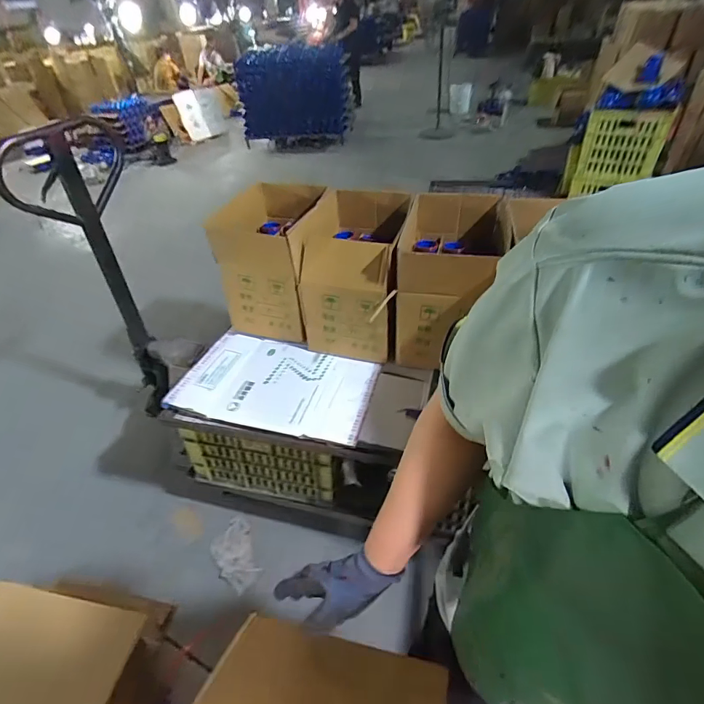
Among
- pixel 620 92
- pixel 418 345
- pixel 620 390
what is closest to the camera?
pixel 620 390

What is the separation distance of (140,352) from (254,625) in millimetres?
1309

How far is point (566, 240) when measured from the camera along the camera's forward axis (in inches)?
7.93

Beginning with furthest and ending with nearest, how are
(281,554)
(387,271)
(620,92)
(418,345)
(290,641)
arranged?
(620,92) → (281,554) → (418,345) → (387,271) → (290,641)

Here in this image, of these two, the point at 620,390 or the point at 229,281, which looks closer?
the point at 620,390

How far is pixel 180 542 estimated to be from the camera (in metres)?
1.386

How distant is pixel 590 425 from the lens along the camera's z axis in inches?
8.41

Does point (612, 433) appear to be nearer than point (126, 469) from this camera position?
Yes

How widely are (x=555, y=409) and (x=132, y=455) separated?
1877 millimetres

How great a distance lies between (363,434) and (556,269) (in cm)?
96.1

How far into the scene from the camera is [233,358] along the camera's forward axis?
1384 mm

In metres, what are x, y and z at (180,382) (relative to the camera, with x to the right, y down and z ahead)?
(-0.525, 0.093, 1.275)

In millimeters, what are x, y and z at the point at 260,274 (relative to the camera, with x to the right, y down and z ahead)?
(-284, -239, 1284)

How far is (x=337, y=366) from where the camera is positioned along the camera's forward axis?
4.372 feet

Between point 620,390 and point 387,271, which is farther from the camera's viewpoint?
point 387,271

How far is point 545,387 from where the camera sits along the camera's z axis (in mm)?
211

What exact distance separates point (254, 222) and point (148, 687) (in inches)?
53.63

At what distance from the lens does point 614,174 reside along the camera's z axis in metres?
1.885

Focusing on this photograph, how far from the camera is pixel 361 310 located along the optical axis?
1.226 metres

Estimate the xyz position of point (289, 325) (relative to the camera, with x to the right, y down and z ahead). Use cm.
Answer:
(-21.0, -9.0, 140.8)

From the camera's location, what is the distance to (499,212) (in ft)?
4.301

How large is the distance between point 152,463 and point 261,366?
802mm

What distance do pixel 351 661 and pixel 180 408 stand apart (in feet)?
2.870
